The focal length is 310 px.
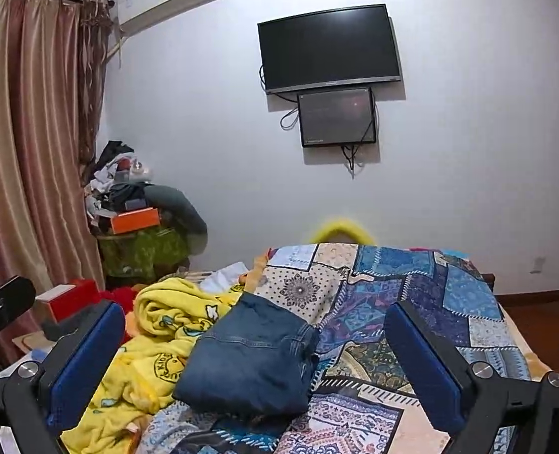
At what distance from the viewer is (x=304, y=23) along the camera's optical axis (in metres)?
1.373

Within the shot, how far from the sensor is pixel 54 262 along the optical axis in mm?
1453

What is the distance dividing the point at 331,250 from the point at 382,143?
0.815 meters

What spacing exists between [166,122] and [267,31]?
885 millimetres

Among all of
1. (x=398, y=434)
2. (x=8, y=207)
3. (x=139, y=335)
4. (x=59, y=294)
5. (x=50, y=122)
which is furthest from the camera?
(x=50, y=122)

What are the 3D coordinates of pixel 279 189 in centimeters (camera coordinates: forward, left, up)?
(174.1, 0.2, 21.5)

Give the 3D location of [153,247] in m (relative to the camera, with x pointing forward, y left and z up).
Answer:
(1.652, 0.714, -0.123)

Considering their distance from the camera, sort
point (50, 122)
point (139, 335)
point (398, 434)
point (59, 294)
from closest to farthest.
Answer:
point (398, 434), point (139, 335), point (59, 294), point (50, 122)

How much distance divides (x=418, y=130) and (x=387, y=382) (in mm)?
1311

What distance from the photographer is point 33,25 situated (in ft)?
3.854

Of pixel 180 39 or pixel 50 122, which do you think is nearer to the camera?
pixel 50 122

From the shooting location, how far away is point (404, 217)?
156.2cm

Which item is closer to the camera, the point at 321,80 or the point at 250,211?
the point at 321,80

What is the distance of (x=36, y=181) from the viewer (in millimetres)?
1372

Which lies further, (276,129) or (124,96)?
(124,96)

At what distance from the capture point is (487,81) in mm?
1207

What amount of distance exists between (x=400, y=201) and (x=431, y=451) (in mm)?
1368

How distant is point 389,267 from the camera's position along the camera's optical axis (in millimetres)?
862

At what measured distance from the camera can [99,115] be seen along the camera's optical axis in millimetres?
1886

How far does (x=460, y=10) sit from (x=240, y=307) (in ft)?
5.812

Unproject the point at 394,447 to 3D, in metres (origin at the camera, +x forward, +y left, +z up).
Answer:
(0.357, -0.183, -0.334)

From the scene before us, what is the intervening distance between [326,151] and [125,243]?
1.224 metres

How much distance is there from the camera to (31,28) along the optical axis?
46.06 inches
